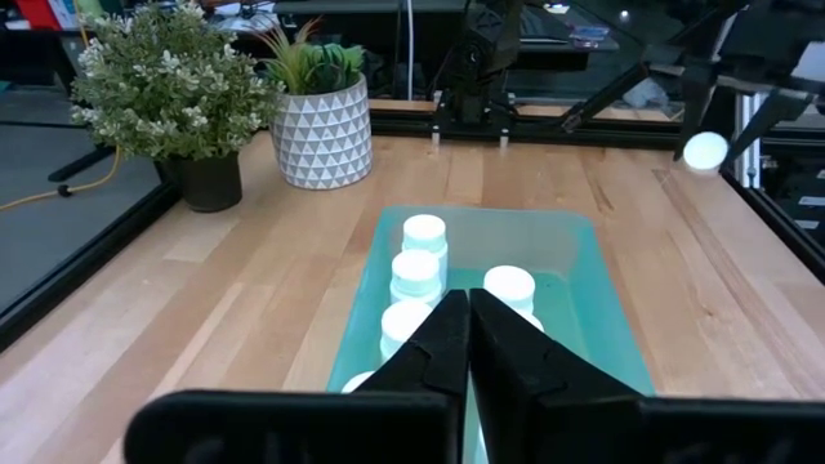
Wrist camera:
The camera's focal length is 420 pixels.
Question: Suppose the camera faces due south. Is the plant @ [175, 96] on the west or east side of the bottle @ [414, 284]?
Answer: East

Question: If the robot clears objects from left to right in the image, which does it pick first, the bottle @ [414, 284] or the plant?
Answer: The plant

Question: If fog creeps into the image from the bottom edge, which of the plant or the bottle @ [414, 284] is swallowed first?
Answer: The bottle

